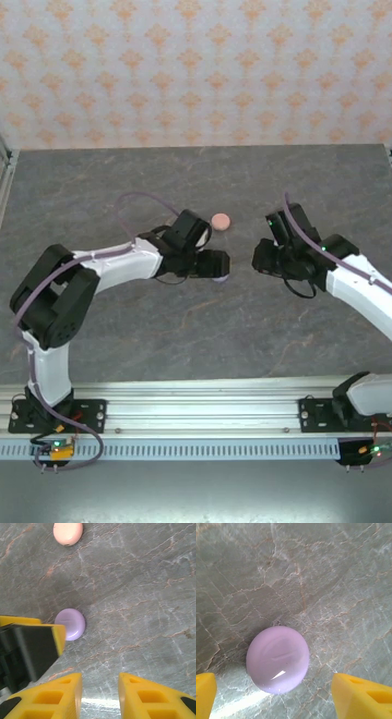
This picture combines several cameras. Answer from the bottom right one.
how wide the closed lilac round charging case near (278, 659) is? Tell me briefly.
Probably around 4.7 centimetres.

